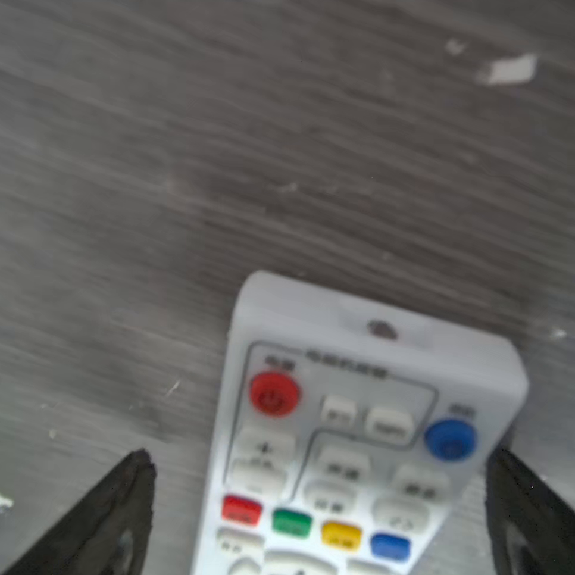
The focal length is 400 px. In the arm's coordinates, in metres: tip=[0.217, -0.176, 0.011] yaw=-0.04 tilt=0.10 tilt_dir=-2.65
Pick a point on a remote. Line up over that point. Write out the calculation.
Remote: at (369, 402)
Spot straight below the gripper: (311, 479)
Error right in the image ≈ 0.010 m
Error up in the image ≈ 0.038 m
Image right, in the arm's axes = (cos(yaw), sin(yaw)) = (cos(-0.04), sin(-0.04)) = (0.999, -0.040)
Image up, in the arm's axes = (-sin(yaw), cos(yaw)) = (0.040, 0.999)
Move = error right * image right + error up * image up = 0.010 * (0.999, -0.040) + 0.038 * (0.040, 0.999) = (0.012, 0.038) m
Target = tip + move = (0.217, -0.176) + (0.012, 0.038) = (0.229, -0.138) m
Length of the move = sqrt(0.012^2 + 0.038^2) = 0.040 m
Already lined up (within 0.02 m)? 0.040 >= 0.02, so no
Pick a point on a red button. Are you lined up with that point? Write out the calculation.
Red button: at (274, 391)
Spot straight below the gripper: (311, 479)
Error right in the image ≈ -0.006 m
Error up in the image ≈ 0.040 m
Image right, in the arm's axes = (cos(yaw), sin(yaw)) = (cos(-0.04), sin(-0.04)) = (0.999, -0.040)
Image up, in the arm's axes = (-sin(yaw), cos(yaw)) = (0.040, 0.999)
Move = error right * image right + error up * image up = -0.006 * (0.999, -0.040) + 0.040 * (0.040, 0.999) = (-0.004, 0.040) m
Target = tip + move = (0.217, -0.176) + (-0.004, 0.040) = (0.213, -0.136) m
Length of the move = sqrt((-0.004)^2 + 0.040^2) = 0.040 m
Lined up (within 0.02 m)? 0.040 >= 0.02, so no
